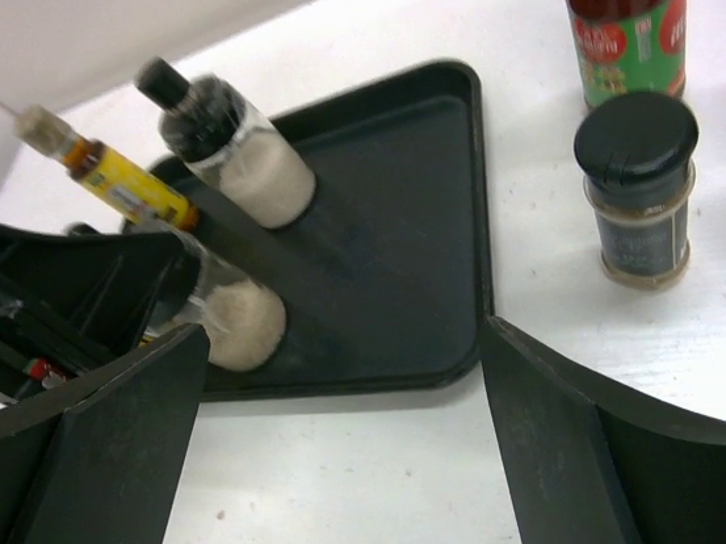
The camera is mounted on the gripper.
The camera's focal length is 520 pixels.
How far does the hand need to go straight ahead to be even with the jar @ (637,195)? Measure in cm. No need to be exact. Something like 6 cm.
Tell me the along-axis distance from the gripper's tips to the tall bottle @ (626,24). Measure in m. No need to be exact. Roughly 0.16 m.
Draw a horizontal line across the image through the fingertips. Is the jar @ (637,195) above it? Yes.
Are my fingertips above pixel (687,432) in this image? Yes.
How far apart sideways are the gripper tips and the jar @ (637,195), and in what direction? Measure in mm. 109 mm right, roughly.
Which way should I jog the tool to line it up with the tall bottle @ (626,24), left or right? Going by the photo, right.
